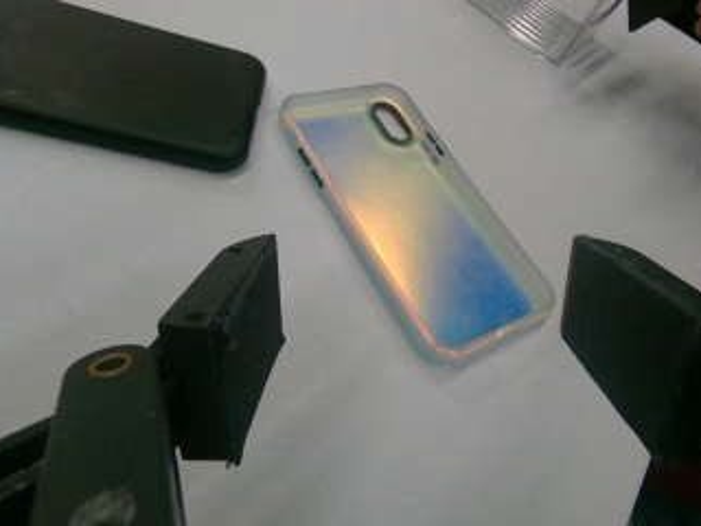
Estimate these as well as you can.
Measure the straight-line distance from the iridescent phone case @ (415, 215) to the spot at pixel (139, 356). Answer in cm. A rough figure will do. 17cm
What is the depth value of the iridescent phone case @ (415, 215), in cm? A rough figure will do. 22cm
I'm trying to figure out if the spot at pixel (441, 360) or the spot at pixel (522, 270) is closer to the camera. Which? the spot at pixel (441, 360)
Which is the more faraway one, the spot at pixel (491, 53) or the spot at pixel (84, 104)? the spot at pixel (491, 53)
